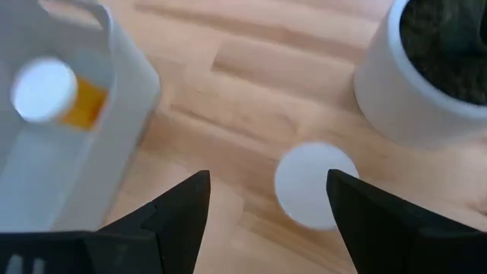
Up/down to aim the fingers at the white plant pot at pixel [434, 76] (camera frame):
Up.
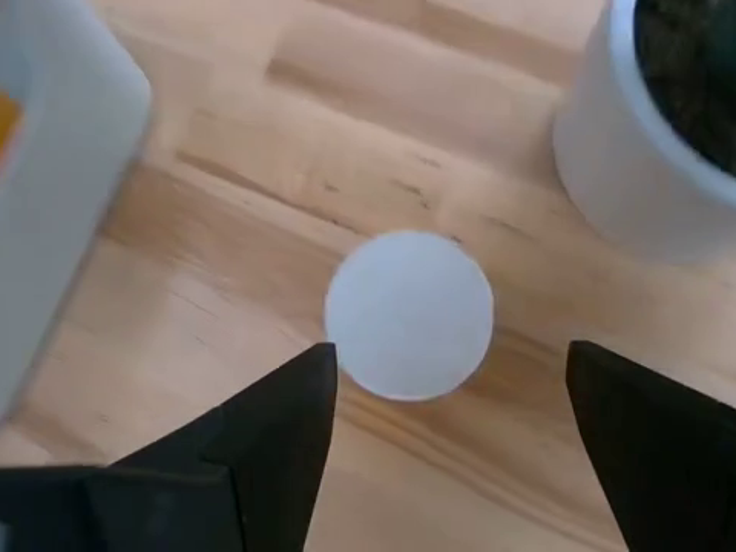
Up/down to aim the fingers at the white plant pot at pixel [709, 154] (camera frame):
Up.
